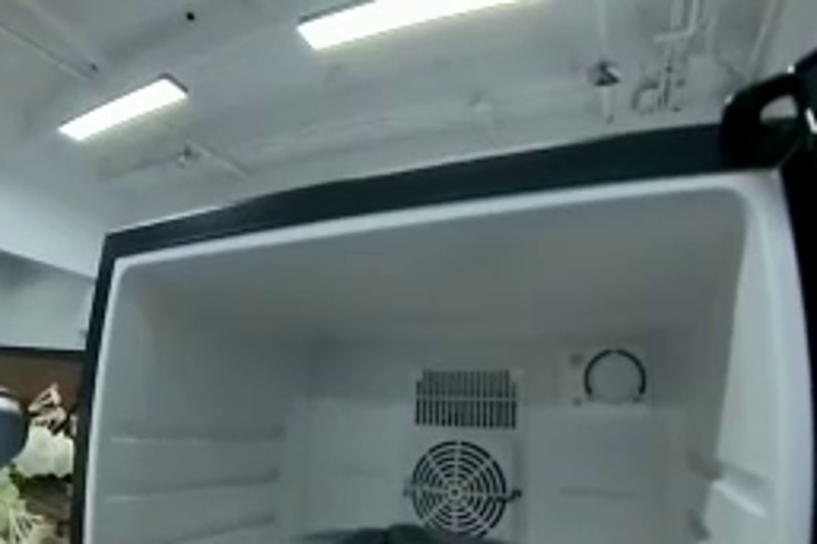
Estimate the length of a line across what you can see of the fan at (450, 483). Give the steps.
Actual size ≈ 8.0 cm
Endpoints: (412, 470), (505, 502)
Apparent size = √((505 − 412)² + (502 − 470)²) = 98 px
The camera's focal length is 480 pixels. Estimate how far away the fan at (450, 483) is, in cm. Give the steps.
Distance from the camera = focal length × actual size / apparent size = 480 × 8.0 / 98 = 39.2 cm
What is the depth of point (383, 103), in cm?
327.8
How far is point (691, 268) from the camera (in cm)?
19.7
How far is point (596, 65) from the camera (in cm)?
252.9
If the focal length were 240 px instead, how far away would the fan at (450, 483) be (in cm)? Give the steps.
Distance from the camera = focal length × actual size / apparent size = 240 × 8.0 / 98 = 19.6 cm
